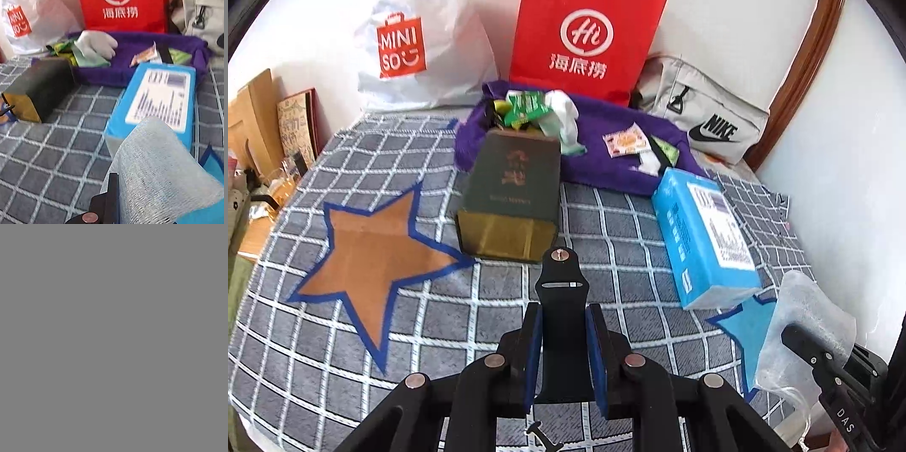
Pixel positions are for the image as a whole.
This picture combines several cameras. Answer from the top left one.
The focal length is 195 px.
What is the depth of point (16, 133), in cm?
29.6
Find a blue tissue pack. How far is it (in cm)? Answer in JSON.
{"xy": [156, 100], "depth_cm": 22.6}
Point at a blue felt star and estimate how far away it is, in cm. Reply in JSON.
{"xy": [217, 210], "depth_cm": 17.4}
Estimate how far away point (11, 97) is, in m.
0.284
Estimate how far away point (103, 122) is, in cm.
29.2
